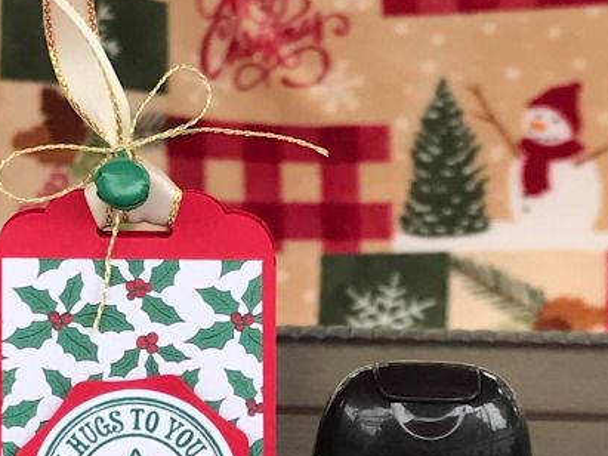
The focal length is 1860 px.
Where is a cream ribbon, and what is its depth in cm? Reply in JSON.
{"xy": [99, 92], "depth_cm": 39.4}
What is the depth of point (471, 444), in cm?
39.2
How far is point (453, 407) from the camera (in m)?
0.395
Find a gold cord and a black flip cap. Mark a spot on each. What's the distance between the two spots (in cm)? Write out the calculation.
Gold cord: at (142, 141), depth ≈ 39.6 cm
Black flip cap: at (423, 422), depth ≈ 39.3 cm
Gap across the image ≈ 8.4 cm
Depth gap = 39.6 − 39.3 = 0.3 cm
Total distance = √(gap across the image² + depth gap²) = √(8.4² + 0.3²) = 8.4 cm
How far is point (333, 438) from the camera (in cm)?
40.0
